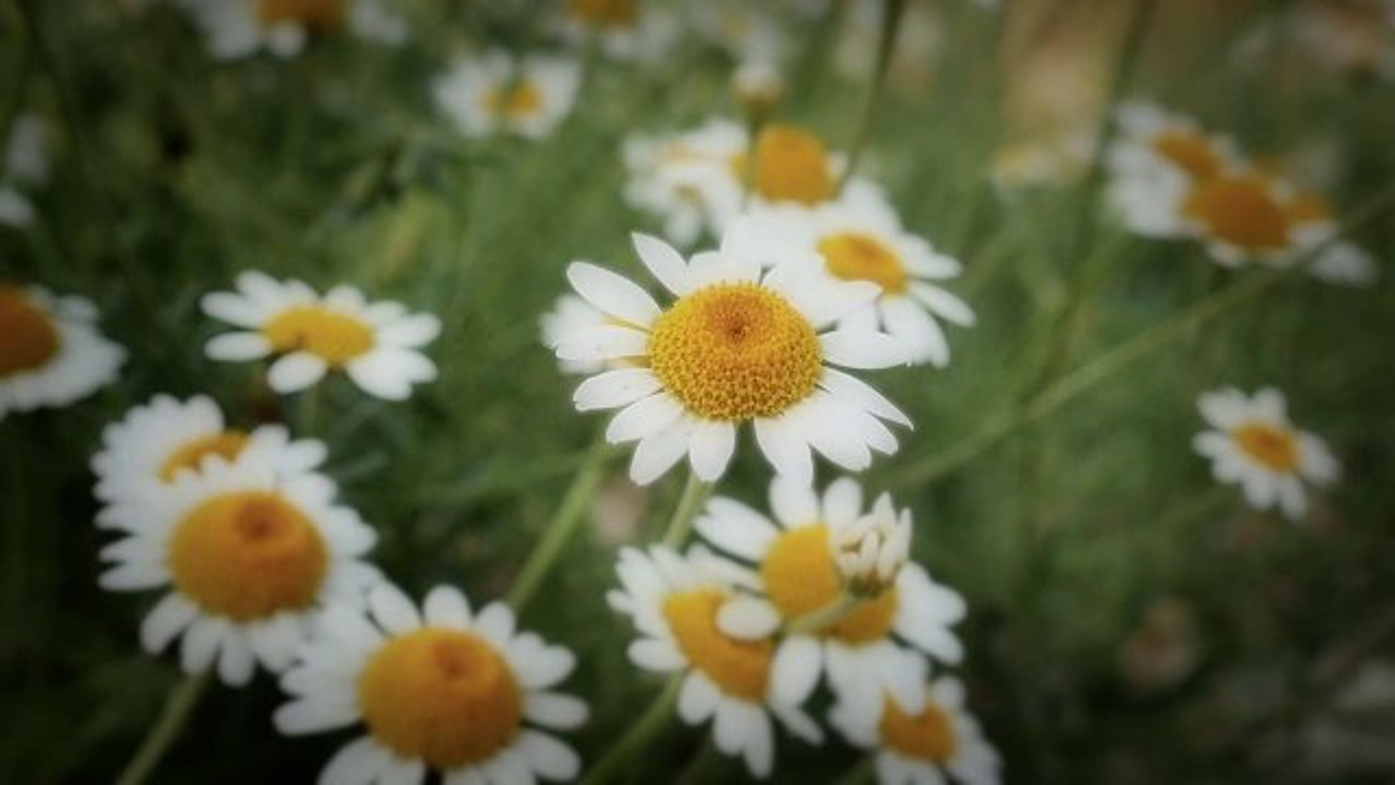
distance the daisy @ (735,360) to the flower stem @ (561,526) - 0.036m
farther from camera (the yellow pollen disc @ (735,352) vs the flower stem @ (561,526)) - the flower stem
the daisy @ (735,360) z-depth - 0.129m
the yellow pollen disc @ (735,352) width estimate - 0.012m
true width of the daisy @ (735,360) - 0.024m
